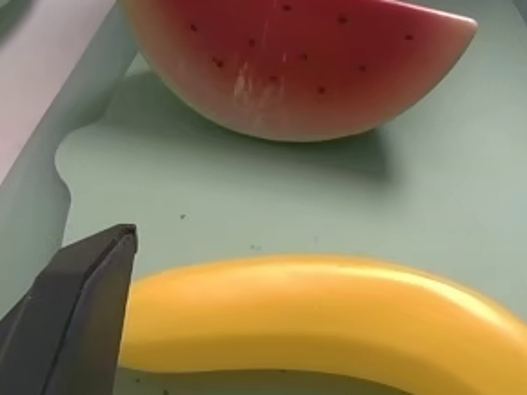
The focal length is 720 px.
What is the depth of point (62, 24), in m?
0.321
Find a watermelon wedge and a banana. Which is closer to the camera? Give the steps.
Watermelon wedge: pixel (280, 57), depth ≈ 25.4 cm
Banana: pixel (384, 323), depth ≈ 20.3 cm
Comparison: 20.3 < 25.4
Closer to the camera: banana
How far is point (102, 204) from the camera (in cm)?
25.6
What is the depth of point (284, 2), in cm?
24.3
